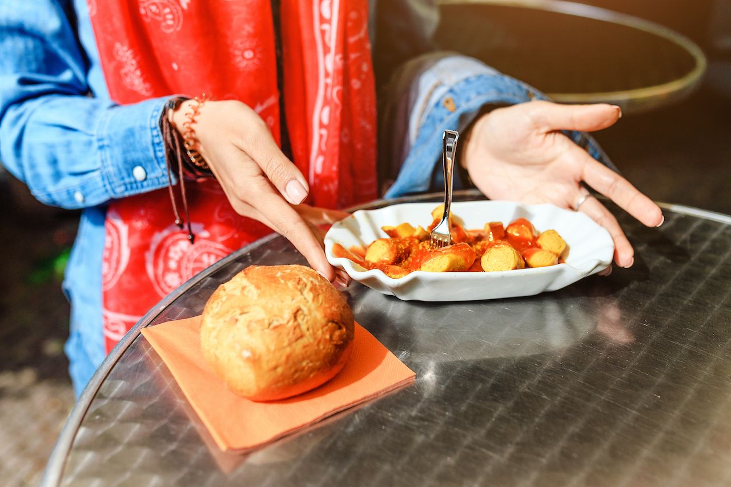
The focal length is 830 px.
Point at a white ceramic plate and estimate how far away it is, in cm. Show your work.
Location: (476, 282)
Edge pixels: (326, 252), (612, 252)
Size in pixels = 612 - 326 = 286 px
Real size ≈ 21.8 cm
Depth = focal length · real size / size in pixels = 830 · 21.8 / 286 = 63.3 cm
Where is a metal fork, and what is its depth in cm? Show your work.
Location: (448, 166)
Edge pixels: (441, 247), (451, 130)
Size in pixels = √((451 - 441)² + (247 - 130)²) = 117 px
Real size ≈ 9.2 cm
Depth = focal length · real size / size in pixels = 830 · 9.2 / 117 = 65.3 cm
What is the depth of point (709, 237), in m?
0.719
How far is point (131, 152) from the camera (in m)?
0.673
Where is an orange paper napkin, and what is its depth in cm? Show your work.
Location: (273, 414)
Edge pixels: (179, 384), (409, 382)
Size in pixels = √((409 - 179)² + (384 - 382)²) = 230 px
Real size ≈ 14.9 cm
Depth = focal length · real size / size in pixels = 830 · 14.9 / 230 = 53.8 cm
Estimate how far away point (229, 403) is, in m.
0.523
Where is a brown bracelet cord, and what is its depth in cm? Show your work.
Location: (179, 158)
Edge pixels: (179, 96), (191, 242)
Size in pixels = √((191 - 179)² + (242 - 96)²) = 146 px
Real size ≈ 11.9 cm
Depth = focal length · real size / size in pixels = 830 · 11.9 / 146 = 67.7 cm
